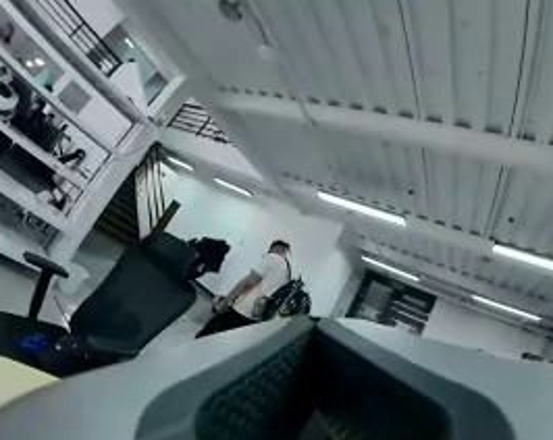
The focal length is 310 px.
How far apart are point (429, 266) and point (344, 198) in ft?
9.507

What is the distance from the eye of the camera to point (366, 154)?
3275mm

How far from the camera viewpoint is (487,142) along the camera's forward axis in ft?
6.419

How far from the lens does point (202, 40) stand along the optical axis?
2.938 m

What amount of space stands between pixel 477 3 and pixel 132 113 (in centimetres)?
305.0

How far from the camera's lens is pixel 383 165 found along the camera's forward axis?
3.284 m

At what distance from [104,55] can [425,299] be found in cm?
1024.9

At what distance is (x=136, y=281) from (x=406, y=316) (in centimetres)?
612.9

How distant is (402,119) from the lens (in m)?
2.385

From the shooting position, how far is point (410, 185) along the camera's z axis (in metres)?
3.365

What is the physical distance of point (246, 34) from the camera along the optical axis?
8.172 feet

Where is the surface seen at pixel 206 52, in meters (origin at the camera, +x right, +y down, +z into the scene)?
(-0.808, -1.817, 3.131)

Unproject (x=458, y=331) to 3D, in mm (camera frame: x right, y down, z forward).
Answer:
(3663, 2424, 5836)

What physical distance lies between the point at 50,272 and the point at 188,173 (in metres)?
6.501

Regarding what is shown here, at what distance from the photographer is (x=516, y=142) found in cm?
183.5

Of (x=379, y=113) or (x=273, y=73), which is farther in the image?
(x=273, y=73)

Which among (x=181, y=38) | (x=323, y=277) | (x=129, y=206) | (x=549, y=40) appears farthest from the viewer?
(x=129, y=206)

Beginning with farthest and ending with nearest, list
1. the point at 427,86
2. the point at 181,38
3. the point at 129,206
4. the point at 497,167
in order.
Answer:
the point at 129,206
the point at 181,38
the point at 497,167
the point at 427,86

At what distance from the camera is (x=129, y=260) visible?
1.595 m

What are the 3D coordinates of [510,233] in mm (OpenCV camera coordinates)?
(2659, 245, 3070)

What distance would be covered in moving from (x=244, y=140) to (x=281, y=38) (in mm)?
2235

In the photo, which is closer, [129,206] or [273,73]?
[273,73]

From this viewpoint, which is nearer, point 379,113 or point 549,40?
point 549,40
